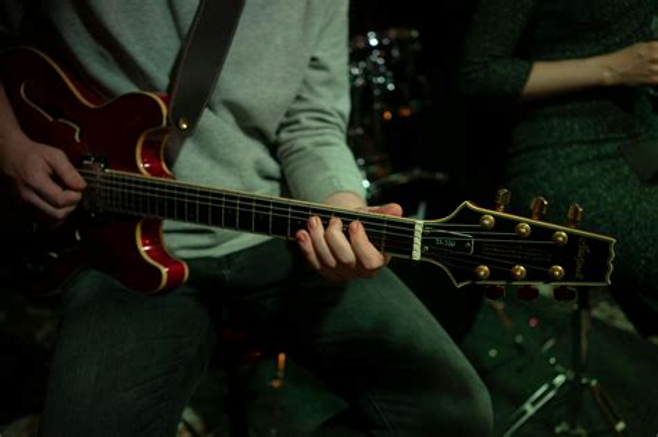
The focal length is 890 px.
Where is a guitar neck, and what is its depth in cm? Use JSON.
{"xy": [236, 208], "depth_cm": 108.3}
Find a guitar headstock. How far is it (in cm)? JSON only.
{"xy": [517, 249], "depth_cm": 94.3}
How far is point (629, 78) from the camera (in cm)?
125.2
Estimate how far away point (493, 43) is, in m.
1.315
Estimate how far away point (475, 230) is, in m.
0.955
